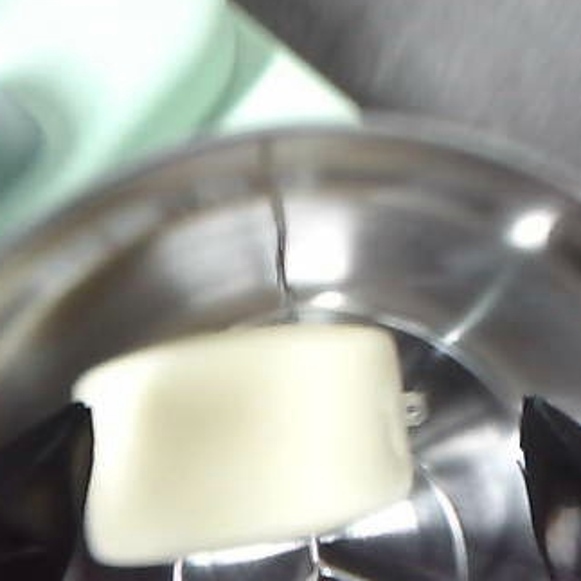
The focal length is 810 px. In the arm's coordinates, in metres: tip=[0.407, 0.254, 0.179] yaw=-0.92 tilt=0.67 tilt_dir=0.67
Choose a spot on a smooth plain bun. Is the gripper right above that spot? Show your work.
Smooth plain bun: at (247, 437)
Spot straight below the gripper: (311, 431)
Offset right in the image ≈ -0.011 m
Offset up in the image ≈ -0.001 m
Image right, in the arm's axes = (cos(yaw), sin(yaw)) = (cos(-0.92), sin(-0.92)) = (0.606, -0.796)
Image up, in the arm's axes = (-sin(yaw), cos(yaw)) = (0.796, 0.606)
Move = offset right · image right + offset up · image up = -0.011 · (0.606, -0.796) + (-0.001) · (0.796, 0.606) = (-0.007, 0.008) m
Goal = tip + move = (0.407, 0.254) + (-0.007, 0.008) = (0.400, 0.262) m
Length of the move = √((-0.007)² + 0.008²) = 0.011 m
Lined up (within 0.02 m)? 0.011 < 0.02, so yes
